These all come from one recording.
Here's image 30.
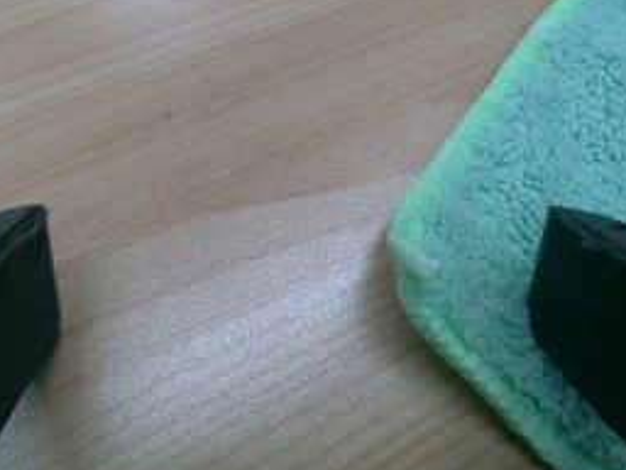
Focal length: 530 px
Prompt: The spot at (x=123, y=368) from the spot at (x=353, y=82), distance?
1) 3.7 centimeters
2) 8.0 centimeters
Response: 2) 8.0 centimeters

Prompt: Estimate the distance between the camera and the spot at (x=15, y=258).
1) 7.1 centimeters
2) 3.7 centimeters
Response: 1) 7.1 centimeters

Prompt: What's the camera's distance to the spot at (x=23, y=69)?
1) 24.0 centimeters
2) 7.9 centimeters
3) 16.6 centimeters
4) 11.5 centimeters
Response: 4) 11.5 centimeters

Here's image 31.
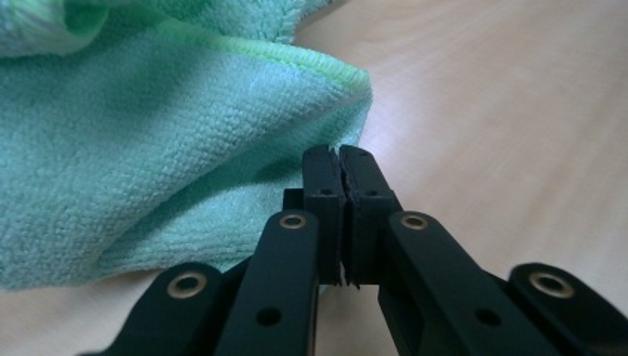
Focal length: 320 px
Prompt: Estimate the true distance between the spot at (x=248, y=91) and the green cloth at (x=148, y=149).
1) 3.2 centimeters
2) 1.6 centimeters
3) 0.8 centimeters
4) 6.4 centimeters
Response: 1) 3.2 centimeters

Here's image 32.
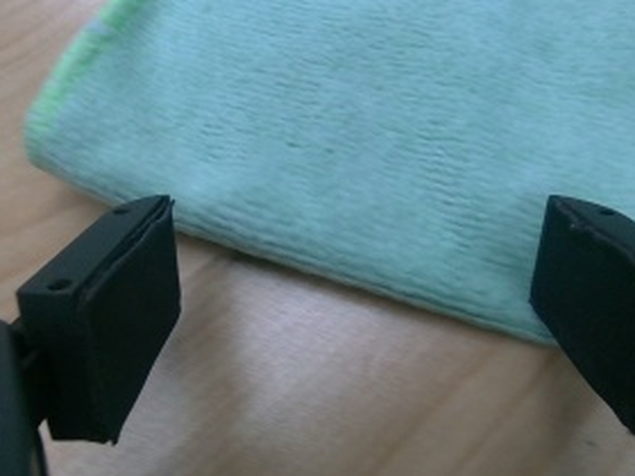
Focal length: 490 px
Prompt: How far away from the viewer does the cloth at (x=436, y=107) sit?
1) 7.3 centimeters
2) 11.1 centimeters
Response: 2) 11.1 centimeters

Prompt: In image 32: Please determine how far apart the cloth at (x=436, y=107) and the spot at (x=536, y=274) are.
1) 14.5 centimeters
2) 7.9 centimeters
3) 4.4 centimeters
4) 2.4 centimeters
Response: 3) 4.4 centimeters

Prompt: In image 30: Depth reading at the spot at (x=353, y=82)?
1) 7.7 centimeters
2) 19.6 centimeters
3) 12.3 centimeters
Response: 3) 12.3 centimeters

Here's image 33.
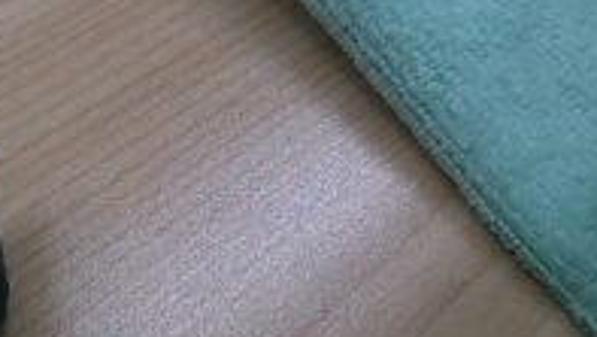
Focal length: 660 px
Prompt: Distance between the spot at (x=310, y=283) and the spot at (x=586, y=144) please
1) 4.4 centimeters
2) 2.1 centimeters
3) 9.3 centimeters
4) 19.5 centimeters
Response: 1) 4.4 centimeters

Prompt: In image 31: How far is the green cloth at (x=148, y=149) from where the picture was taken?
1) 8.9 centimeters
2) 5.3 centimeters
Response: 1) 8.9 centimeters

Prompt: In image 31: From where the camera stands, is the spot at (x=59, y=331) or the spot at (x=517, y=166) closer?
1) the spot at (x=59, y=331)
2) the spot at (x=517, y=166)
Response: 1) the spot at (x=59, y=331)

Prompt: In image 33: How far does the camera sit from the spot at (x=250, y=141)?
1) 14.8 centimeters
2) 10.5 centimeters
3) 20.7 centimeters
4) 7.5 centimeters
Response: 2) 10.5 centimeters

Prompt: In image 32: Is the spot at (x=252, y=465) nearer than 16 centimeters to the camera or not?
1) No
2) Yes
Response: 2) Yes

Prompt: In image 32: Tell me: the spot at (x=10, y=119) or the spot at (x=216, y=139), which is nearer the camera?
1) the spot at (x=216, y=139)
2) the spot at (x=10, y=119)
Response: 1) the spot at (x=216, y=139)

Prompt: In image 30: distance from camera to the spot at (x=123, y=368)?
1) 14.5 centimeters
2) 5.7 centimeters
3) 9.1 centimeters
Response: 3) 9.1 centimeters

